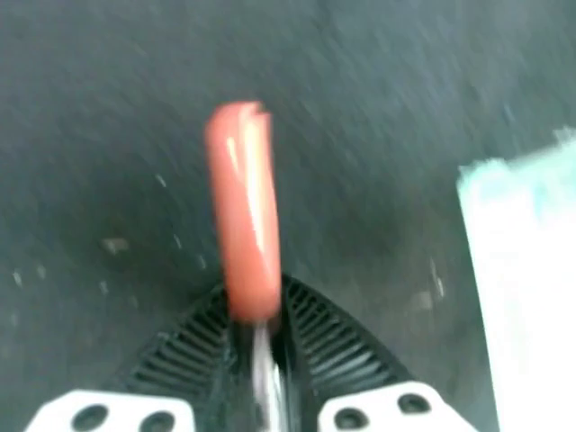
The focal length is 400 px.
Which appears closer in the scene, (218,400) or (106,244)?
(218,400)

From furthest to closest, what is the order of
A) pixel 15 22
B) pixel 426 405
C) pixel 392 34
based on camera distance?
pixel 392 34
pixel 15 22
pixel 426 405

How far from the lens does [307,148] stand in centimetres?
12.6

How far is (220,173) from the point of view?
9.4 cm

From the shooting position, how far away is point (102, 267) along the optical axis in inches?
4.45

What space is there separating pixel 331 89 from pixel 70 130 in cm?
7.5

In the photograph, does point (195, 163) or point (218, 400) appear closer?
point (218, 400)

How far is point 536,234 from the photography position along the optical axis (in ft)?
0.511

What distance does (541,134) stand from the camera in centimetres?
15.2

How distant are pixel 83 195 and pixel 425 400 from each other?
97mm

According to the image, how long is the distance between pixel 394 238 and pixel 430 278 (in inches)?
0.84

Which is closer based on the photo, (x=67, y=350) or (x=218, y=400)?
(x=218, y=400)

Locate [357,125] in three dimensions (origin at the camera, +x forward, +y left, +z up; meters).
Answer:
(0.130, -0.019, 0.029)

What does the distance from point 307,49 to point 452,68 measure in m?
0.052

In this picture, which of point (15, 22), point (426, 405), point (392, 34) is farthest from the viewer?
point (392, 34)

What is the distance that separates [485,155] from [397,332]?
0.231ft

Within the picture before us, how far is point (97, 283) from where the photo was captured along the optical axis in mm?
113

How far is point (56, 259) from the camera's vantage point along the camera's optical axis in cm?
10.9

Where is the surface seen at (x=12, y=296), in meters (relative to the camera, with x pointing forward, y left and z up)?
(0.107, 0.076, -0.021)

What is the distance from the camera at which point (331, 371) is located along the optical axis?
3.41 inches

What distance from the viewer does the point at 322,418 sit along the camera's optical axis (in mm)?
74

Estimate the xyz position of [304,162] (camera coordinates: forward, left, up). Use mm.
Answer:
(126, -2, 17)

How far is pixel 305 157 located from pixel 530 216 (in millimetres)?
92
